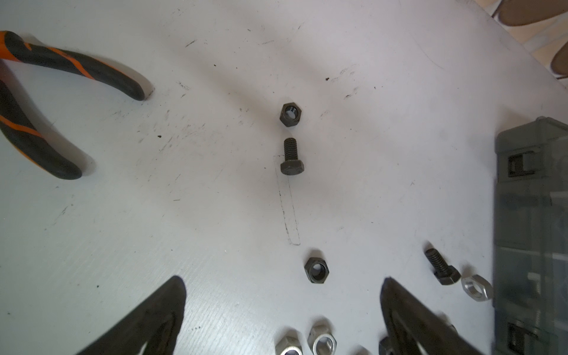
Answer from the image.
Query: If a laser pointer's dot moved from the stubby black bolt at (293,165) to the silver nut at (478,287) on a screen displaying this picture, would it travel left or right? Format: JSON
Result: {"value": "right"}
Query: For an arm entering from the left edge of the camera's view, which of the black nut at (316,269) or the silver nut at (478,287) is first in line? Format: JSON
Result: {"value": "the black nut"}
